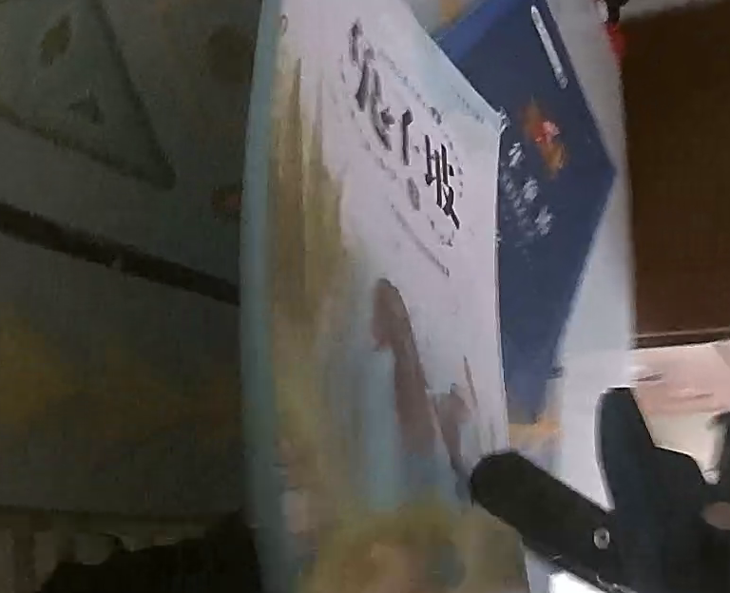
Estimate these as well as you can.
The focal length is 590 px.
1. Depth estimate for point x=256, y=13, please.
5.7 inches
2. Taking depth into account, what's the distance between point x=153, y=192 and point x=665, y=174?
19.5 inches
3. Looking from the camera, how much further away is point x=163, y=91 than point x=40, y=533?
1.1 inches
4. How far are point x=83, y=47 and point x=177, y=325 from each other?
2.5 inches
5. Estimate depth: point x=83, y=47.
4.2 inches
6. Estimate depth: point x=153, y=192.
4.8 inches
